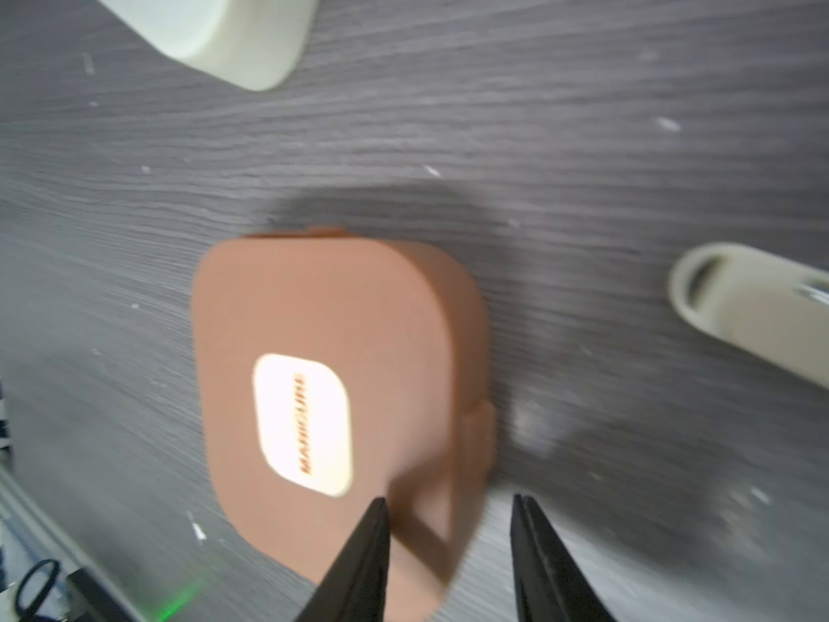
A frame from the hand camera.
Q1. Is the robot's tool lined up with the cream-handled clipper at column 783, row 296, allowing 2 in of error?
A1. No

